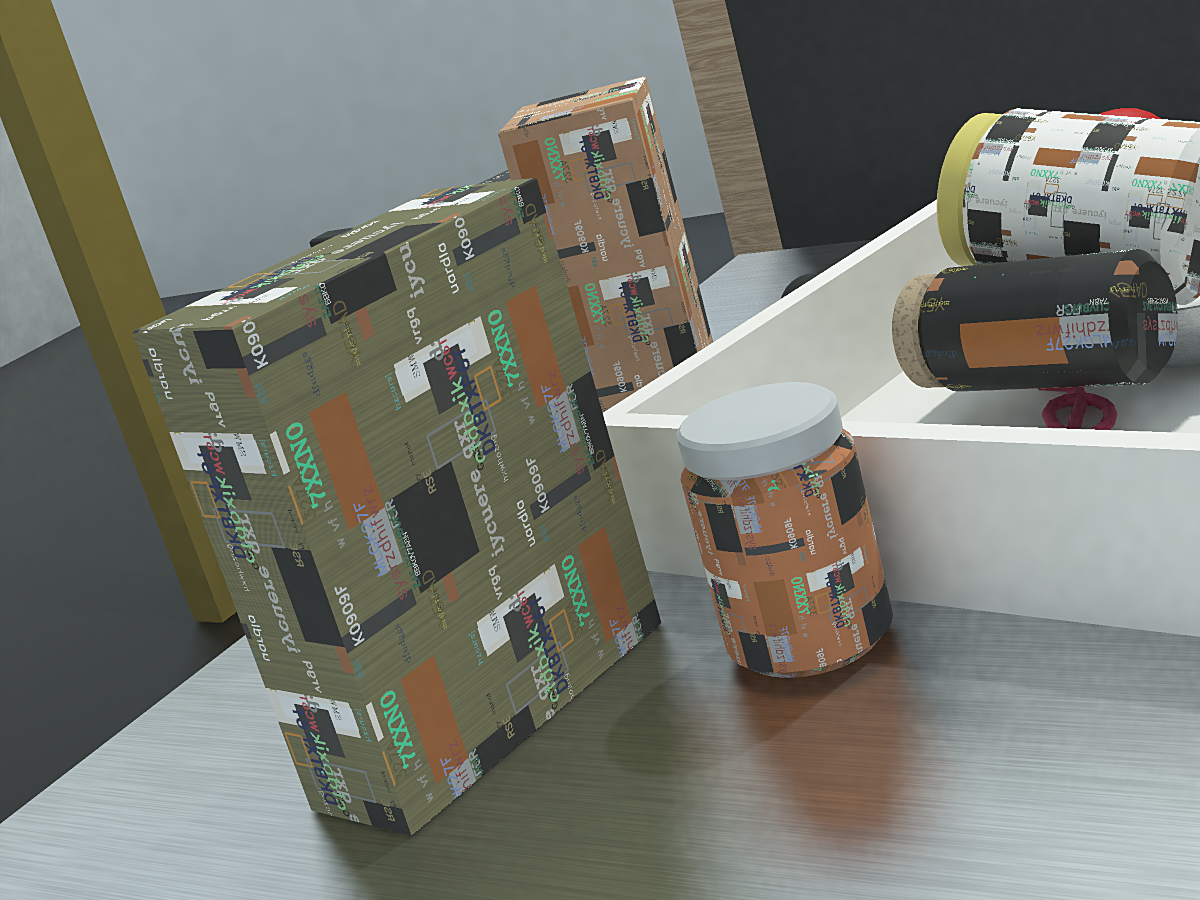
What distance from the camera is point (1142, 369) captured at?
0.750m

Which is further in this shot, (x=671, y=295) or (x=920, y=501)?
(x=671, y=295)

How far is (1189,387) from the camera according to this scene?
2.677ft

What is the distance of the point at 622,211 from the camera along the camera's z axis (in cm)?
84.7

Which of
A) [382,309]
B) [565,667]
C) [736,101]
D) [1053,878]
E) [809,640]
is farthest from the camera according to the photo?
[736,101]

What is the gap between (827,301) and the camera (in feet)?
2.914

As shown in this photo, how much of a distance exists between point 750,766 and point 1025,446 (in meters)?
0.156

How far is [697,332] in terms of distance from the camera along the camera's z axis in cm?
88.7

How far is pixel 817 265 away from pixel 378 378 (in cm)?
65.5

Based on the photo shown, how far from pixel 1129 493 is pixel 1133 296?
16.9cm

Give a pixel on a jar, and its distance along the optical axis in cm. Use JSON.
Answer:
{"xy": [784, 529], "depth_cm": 62.9}

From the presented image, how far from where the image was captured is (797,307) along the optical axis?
2.851 ft

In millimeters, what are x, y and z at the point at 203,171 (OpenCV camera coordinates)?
(-1175, -825, 4971)

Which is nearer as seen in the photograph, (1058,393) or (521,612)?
(521,612)

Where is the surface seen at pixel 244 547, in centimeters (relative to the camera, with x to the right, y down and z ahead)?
(-12.9, 3.5, 60.9)

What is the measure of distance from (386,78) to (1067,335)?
401.4cm

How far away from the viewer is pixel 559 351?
679mm

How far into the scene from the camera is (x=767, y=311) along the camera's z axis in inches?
34.12
